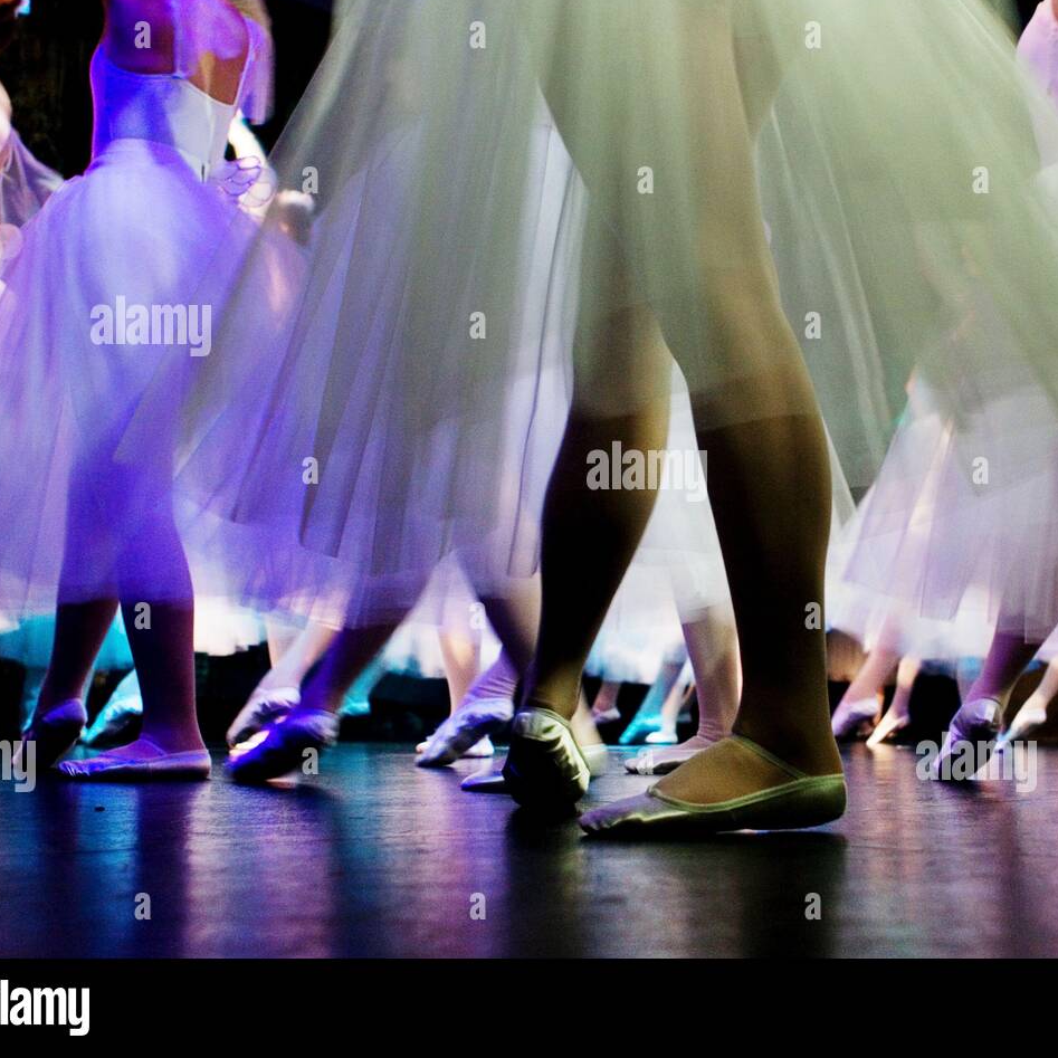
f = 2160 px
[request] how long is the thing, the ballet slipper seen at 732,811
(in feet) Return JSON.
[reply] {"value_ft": 0.7}
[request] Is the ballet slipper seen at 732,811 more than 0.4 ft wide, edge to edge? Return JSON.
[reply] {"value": false}
